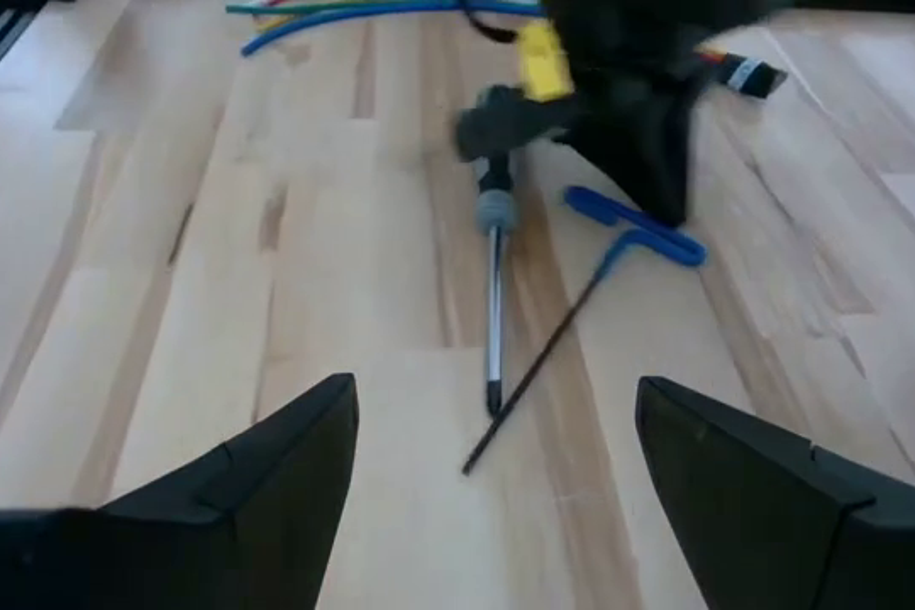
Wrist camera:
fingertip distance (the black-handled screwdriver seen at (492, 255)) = 0.163 m
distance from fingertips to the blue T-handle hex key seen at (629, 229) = 0.206 m
